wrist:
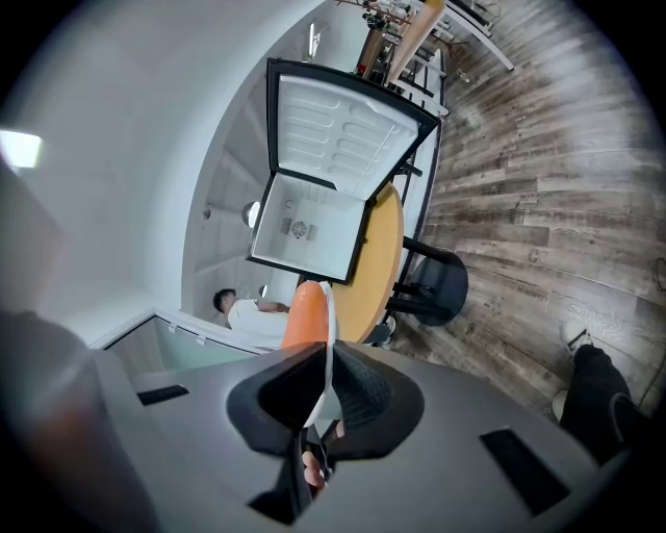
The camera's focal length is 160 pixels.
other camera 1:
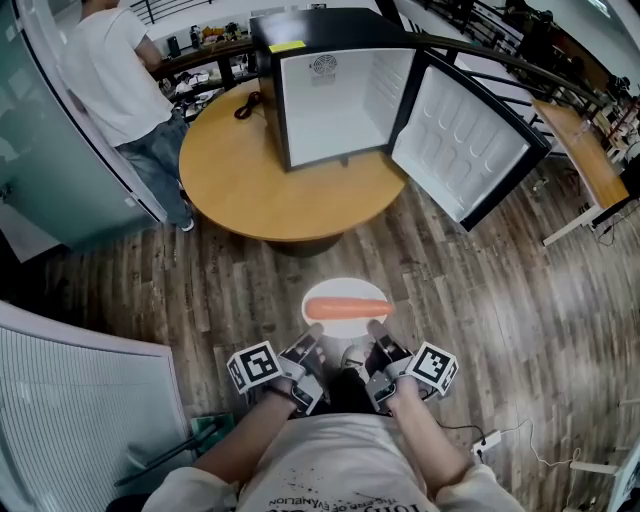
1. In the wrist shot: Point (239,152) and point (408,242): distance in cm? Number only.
352
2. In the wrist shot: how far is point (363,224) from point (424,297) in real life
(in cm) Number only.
84
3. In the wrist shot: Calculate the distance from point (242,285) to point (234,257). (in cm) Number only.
68
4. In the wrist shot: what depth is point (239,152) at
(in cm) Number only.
250
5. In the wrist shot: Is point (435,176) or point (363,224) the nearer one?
point (363,224)
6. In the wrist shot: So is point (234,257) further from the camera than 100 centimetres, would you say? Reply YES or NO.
YES
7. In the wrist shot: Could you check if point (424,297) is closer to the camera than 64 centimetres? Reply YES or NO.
NO
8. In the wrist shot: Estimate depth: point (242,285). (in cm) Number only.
333
